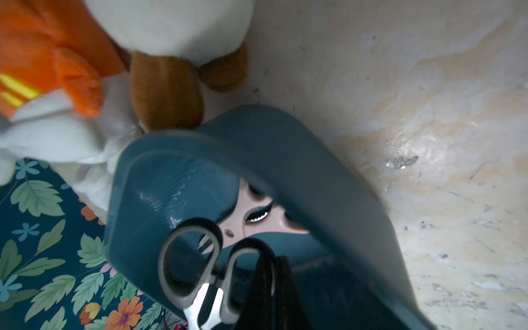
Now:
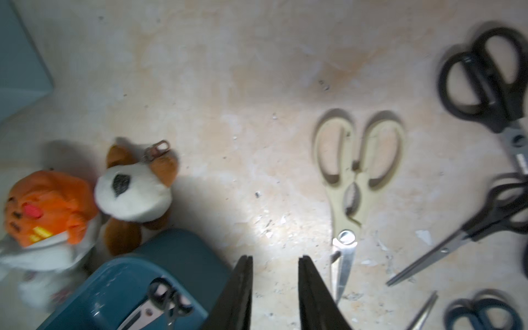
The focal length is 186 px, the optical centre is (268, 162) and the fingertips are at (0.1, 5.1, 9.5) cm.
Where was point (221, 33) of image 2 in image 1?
out of view
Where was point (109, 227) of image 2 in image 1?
[137, 78]
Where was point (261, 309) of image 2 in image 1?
[424, 246]
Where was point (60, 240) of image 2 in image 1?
[60, 106]
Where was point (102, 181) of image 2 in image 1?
out of view
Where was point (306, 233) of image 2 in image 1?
out of view
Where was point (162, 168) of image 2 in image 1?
out of view
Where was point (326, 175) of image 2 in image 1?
out of view
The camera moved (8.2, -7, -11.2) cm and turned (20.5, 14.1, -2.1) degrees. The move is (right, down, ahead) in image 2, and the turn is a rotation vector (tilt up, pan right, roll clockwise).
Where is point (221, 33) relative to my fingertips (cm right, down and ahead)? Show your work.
Same point in image 1: out of view, so can't triangulate
Estimated depth ≈ 17.3 cm
Right of the camera ≈ -4.4 cm
Down from the camera ≈ -11.2 cm
From the fingertips = (right, down, depth) - fingertips = (-4.4, -11.2, 17.3) - (0.1, 5.1, 9.5) = (-4.5, -16.3, 7.8) cm
Between the fingers? no
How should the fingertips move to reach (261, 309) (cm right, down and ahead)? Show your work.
Same point in image 1: (424, 246)
Lens distortion: small
With the camera's turn undone = (424, 246) rotated by (-20.5, -14.1, 2.1) degrees = (381, 326)
Disparity in x = 381 - 261 = 120 px
Pixels from centre = 381 - 268 = 113 px
Depth = (focal length × move right - pixels from centre × move ahead) / disparity = (186 × 8.2 - 113 × (-11.2)) / 120 = (1525.2 - (-1265.6)) / 120 = 2790.8 / 120 = 23.3 cm
Right of the camera ≈ -0.9 cm
Down from the camera ≈ 17.3 cm
From the fingertips = (right, down, depth) - fingertips = (-0.9, 17.3, 23.3) - (0.1, 5.1, 9.5) = (-1.0, 12.2, 13.8) cm
Between the fingers? no
